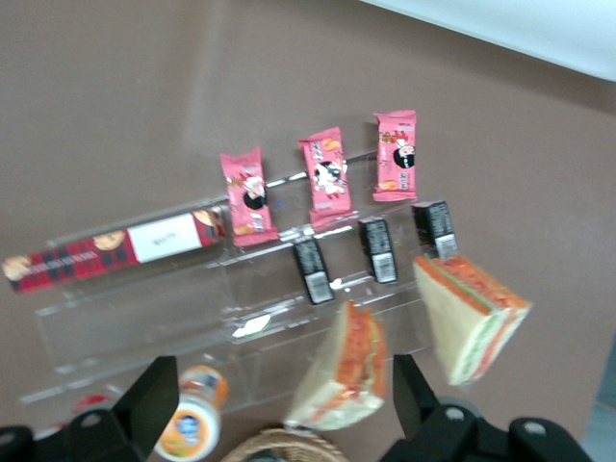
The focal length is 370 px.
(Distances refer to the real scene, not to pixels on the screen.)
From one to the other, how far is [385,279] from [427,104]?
0.970ft

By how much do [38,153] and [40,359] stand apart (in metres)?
0.295

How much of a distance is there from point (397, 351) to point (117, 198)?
46.9 centimetres

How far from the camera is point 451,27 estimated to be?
547 mm

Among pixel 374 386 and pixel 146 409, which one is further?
pixel 374 386

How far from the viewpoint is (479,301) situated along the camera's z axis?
32.2 cm

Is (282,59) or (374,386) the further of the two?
(282,59)

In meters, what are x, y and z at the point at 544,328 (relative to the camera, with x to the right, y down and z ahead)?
(0.372, 0.156, 0.590)

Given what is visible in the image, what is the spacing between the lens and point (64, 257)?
418 millimetres

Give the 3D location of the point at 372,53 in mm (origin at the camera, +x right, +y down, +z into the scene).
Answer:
(88, -262, 542)

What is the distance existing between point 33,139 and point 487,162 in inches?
26.05

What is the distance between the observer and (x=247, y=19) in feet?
1.725

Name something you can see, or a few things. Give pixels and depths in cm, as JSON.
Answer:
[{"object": "sandwich", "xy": [347, 374], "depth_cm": 31.5}]

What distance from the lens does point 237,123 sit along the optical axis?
1.750 feet

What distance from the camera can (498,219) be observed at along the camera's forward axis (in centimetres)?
57.3

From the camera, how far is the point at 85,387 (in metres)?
0.535

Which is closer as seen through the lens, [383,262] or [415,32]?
[383,262]

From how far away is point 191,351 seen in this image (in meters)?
0.542
